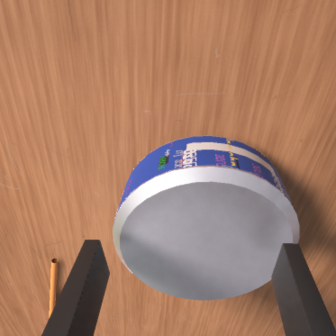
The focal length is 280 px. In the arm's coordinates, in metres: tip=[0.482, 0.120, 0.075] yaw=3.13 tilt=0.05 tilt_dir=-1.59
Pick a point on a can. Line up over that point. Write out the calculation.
Can: pixel (204, 219)
Where the gripper would land: (190, 241)
Offset right in the image ≈ 0.005 m
Offset up in the image ≈ 0.013 m
Image right, in the arm's axes = (cos(yaw), sin(yaw)) = (cos(3.13), sin(3.13)) = (-1.000, 0.012)
Image up, in the arm's axes = (-sin(yaw), cos(yaw)) = (-0.012, -1.000)
Move = offset right * image right + offset up * image up = 0.005 * (-1.000, 0.012) + 0.013 * (-0.012, -1.000) = (-0.005, -0.013) m
Target = tip + move = (0.482, 0.120) + (-0.005, -0.013) = (0.477, 0.107) m
Length of the move = sqrt((-0.005)^2 + (-0.013)^2) = 0.014 m
Lined up before moving (within 0.02 m)? 0.014 < 0.02, so yes
